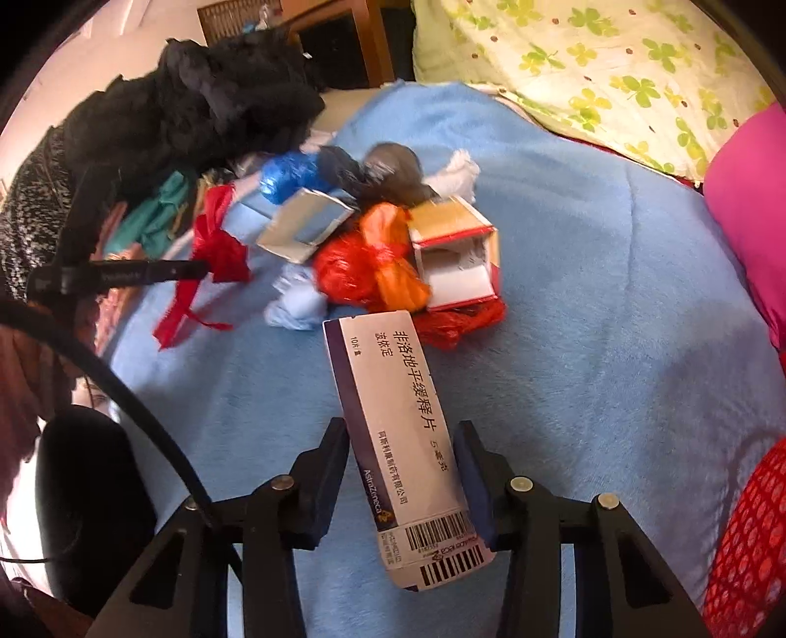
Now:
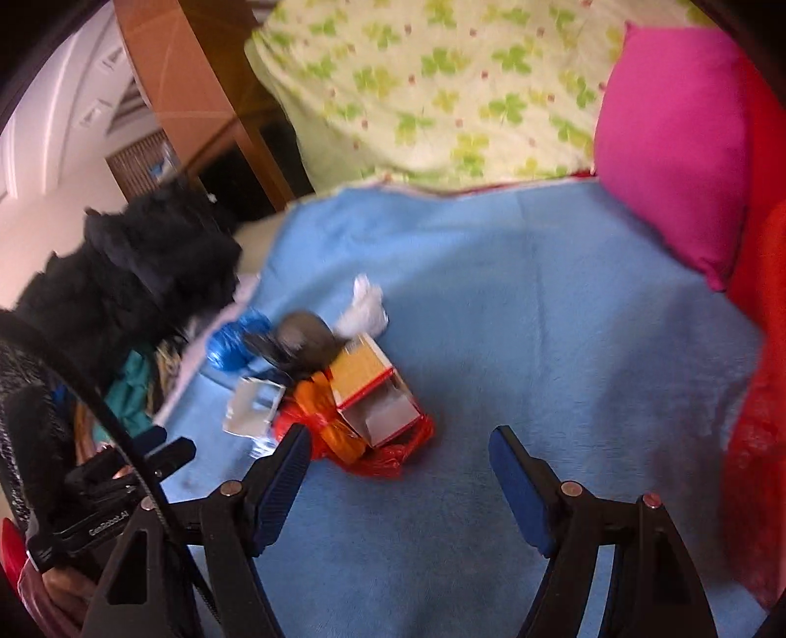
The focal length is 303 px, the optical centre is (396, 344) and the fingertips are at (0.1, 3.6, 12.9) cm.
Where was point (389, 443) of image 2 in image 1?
[451, 309]
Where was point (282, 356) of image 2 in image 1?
[362, 177]
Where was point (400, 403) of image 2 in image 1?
[476, 273]
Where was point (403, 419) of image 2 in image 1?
[474, 292]
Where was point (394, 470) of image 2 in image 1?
[449, 339]
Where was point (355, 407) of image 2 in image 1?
[429, 255]
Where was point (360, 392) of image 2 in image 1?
[444, 236]
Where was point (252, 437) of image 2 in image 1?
[290, 259]
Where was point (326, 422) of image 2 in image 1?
[391, 258]
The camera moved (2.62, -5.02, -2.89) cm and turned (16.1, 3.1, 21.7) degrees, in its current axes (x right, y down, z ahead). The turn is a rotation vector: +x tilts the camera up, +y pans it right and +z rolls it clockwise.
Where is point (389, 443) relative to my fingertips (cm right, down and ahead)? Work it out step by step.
In image 1: (451, 309)
Lens distortion: too large to triangulate
Estimated depth: about 20.5 cm
Right of the camera: about -0.5 cm
Down from the camera: about 6.9 cm
Offset = (right, down, depth) - fingertips = (-0.5, 6.9, 20.5) - (0.1, 3.6, 12.9) = (-0.6, 3.3, 7.6) cm
Is that point where the fingertips would close? no
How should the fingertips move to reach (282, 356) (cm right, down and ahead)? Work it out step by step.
In image 1: (362, 177)
Lens distortion: too large to triangulate
Estimated depth: about 22.5 cm
Right of the camera: about -8.9 cm
Down from the camera: about 0.9 cm
Offset = (right, down, depth) - fingertips = (-8.9, 0.9, 22.5) - (0.1, 3.6, 12.9) = (-9.0, -2.7, 9.6) cm
Is that point where the fingertips would close? no
